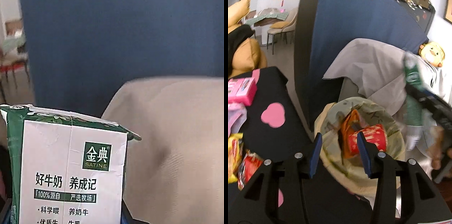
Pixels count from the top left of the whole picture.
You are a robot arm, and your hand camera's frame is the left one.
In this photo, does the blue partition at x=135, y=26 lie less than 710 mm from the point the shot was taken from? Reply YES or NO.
YES.
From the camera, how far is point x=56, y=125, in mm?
104
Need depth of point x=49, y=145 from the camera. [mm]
99
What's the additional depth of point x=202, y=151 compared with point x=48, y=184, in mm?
76
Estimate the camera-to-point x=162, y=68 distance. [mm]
404
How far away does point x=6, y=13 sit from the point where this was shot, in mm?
5020
